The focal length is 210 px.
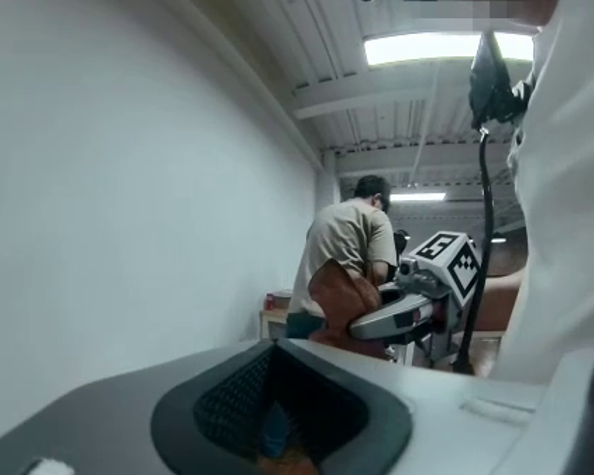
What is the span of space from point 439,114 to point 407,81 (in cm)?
78.2

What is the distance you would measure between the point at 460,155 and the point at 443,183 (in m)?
0.707

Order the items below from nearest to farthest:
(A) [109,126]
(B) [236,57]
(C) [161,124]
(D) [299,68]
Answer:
(A) [109,126] < (C) [161,124] < (B) [236,57] < (D) [299,68]

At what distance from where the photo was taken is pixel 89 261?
51.6 cm

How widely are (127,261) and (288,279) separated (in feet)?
4.096

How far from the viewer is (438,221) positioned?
9.435 ft

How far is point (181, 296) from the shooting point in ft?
2.757

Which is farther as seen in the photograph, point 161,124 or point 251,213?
point 251,213

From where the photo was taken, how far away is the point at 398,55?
110.4cm

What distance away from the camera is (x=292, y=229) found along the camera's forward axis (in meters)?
1.880

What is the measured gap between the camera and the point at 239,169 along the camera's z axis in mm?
1238

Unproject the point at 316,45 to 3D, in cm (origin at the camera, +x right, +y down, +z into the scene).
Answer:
(16.3, -142.7, 127.5)

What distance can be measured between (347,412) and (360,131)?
264.8 cm

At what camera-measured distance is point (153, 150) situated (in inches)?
28.93

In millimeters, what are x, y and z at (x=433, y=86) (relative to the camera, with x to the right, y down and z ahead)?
(1011, -1105, 1234)

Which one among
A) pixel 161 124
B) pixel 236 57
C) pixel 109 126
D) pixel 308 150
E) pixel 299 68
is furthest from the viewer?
pixel 308 150

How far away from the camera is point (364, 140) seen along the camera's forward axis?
240.8 centimetres

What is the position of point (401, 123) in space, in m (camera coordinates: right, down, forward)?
(1.137, -1.237, 2.043)

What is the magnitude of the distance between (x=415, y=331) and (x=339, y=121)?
7.828 ft

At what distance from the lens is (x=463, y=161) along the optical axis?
83.98 inches

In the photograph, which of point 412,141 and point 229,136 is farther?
point 412,141

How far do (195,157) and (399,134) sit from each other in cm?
228.0

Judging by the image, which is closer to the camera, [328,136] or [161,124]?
[161,124]
